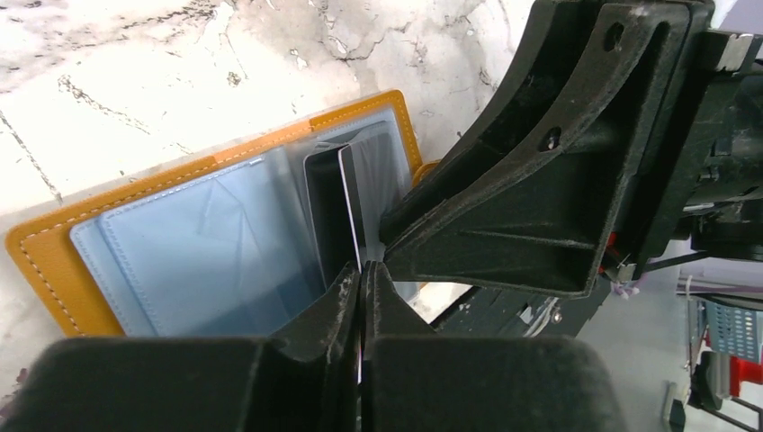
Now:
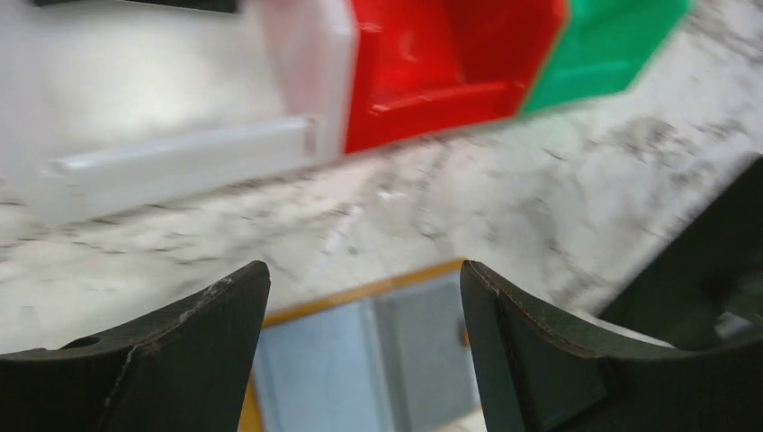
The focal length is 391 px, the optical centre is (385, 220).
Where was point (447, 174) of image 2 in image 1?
out of view
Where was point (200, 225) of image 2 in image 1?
out of view
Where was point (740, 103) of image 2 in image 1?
out of view
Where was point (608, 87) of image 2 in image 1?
out of view
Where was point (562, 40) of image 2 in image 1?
out of view
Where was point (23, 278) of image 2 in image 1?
out of view
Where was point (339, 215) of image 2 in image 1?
[198, 17]
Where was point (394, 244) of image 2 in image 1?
[296, 69]
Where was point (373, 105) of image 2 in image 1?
out of view
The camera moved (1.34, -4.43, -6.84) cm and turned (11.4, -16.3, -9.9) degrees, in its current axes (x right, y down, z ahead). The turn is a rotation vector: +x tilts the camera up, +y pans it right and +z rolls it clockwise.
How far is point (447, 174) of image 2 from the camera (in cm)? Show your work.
Same point in image 1: out of view, so can't triangulate
Depth by eye ≈ 25.7 cm
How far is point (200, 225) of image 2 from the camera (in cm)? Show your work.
Same point in image 1: out of view, so can't triangulate
Depth by eye ≈ 19.1 cm
